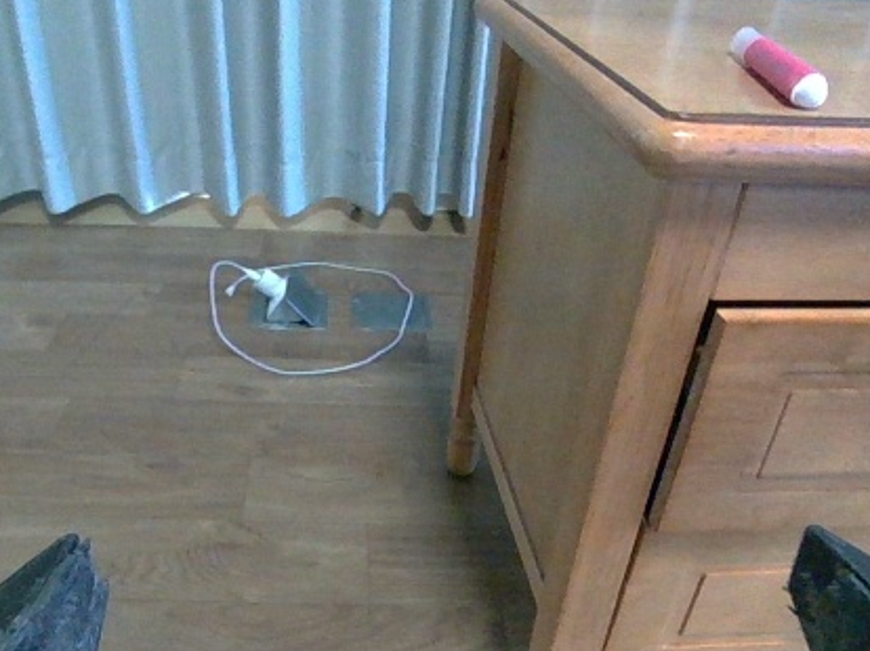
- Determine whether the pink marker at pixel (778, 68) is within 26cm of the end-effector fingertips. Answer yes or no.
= no
